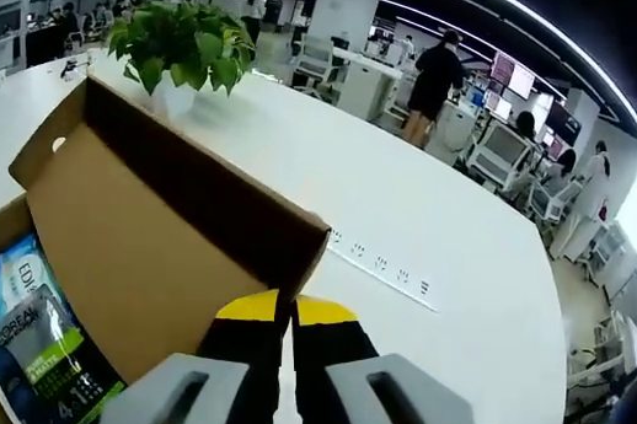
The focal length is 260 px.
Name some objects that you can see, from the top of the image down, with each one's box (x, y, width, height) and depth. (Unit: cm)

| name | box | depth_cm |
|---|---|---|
| green potted plant | [108, 1, 147, 113] | 45.2 |
| office chair | [294, 34, 44, 68] | 299.1 |
| white desk | [333, 47, 69, 73] | 273.9 |
| computer monitor | [485, 91, 27, 32] | 214.5 |
| office chair | [464, 120, 68, 72] | 173.0 |
| white power strip | [328, 229, 111, 83] | 35.7 |

